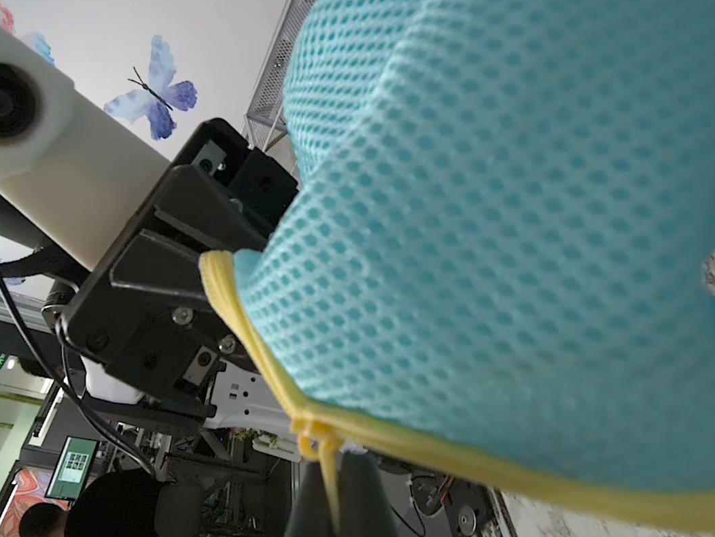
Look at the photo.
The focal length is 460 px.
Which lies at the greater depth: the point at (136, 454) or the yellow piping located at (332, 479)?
point at (136, 454)
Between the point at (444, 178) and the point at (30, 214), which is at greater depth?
point at (30, 214)
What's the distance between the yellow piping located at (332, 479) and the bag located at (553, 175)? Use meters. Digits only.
0.058
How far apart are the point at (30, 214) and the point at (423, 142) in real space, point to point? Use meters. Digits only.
0.136
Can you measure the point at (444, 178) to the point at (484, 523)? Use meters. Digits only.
0.602
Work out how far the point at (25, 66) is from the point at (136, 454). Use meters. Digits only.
0.216
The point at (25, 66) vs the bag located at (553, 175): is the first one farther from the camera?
Yep
